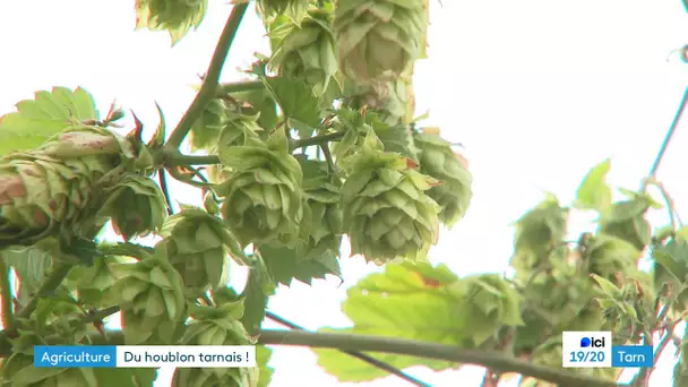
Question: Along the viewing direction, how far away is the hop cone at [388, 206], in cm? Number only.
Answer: 38.3

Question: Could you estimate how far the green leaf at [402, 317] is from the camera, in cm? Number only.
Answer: 54.8

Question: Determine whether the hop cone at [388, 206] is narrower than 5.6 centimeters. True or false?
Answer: True.

